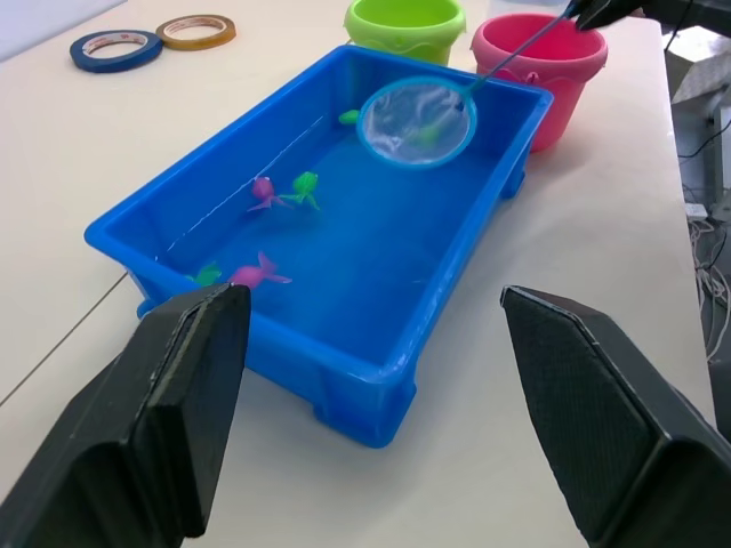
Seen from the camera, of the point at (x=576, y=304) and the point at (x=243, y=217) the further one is the point at (x=243, y=217).
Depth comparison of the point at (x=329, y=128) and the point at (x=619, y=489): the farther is the point at (x=329, y=128).
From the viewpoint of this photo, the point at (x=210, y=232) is 12.4 in away.
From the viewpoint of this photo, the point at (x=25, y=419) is 9.9 in away.
